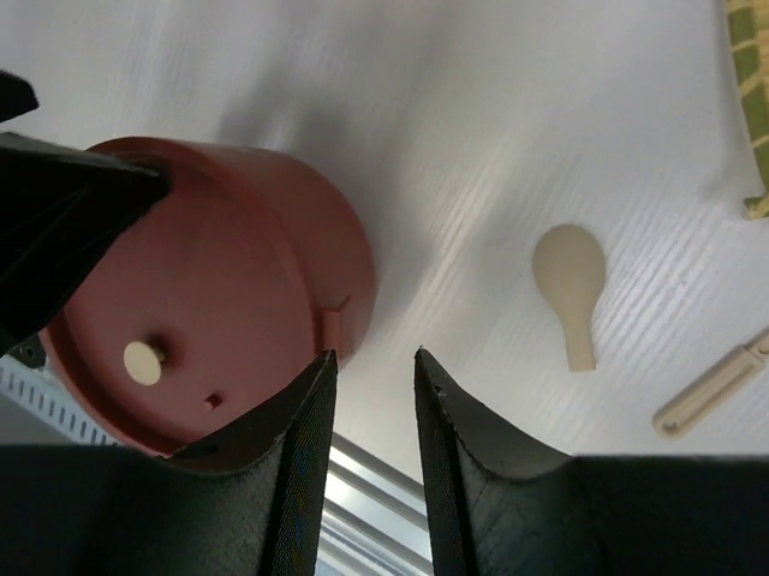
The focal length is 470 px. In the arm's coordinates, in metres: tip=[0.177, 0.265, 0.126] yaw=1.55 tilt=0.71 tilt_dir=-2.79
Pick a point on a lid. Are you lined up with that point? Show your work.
Lid: at (188, 327)
Where the gripper would land, going straight down: (439, 284)
Offset right in the picture ≈ -0.095 m
Offset up in the picture ≈ -0.008 m
Picture right, in the arm's axes = (cos(yaw), sin(yaw)) = (cos(1.55), sin(1.55)) = (0.021, 1.000)
Picture up, in the arm's axes = (-sin(yaw), cos(yaw)) = (-1.000, 0.021)
Move = offset right * picture right + offset up * picture up = -0.095 * (0.021, 1.000) + (-0.008) * (-1.000, 0.021) = (0.006, -0.095) m
Target = tip + move = (0.177, 0.265) + (0.006, -0.095) = (0.183, 0.170) m
Distance to move = sqrt(0.006^2 + (-0.095)^2) = 0.095 m
Lined up (within 0.02 m)? 0.095 >= 0.02, so no
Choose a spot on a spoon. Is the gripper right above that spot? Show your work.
Spoon: at (570, 263)
Where the gripper would land, going straight down: (439, 284)
Offset right in the picture ≈ 0.067 m
Offset up in the picture ≈ 0.016 m
Picture right, in the arm's axes = (cos(yaw), sin(yaw)) = (cos(1.55), sin(1.55)) = (0.021, 1.000)
Picture up, in the arm's axes = (-sin(yaw), cos(yaw)) = (-1.000, 0.021)
Move = offset right * picture right + offset up * picture up = 0.067 * (0.021, 1.000) + 0.016 * (-1.000, 0.021) = (-0.015, 0.067) m
Target = tip + move = (0.177, 0.265) + (-0.015, 0.067) = (0.162, 0.332) m
Distance to move = sqrt((-0.015)^2 + 0.067^2) = 0.069 m
Lined up (within 0.02 m)? 0.069 >= 0.02, so no
